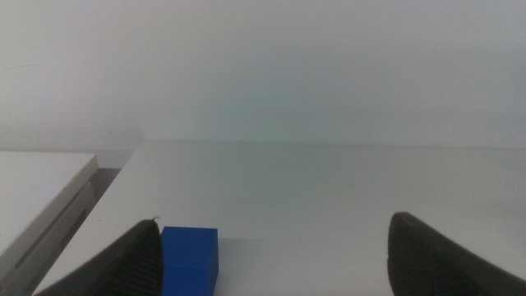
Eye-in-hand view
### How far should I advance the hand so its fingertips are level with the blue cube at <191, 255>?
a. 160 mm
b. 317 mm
a.

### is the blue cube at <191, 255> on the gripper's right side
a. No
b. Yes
a.

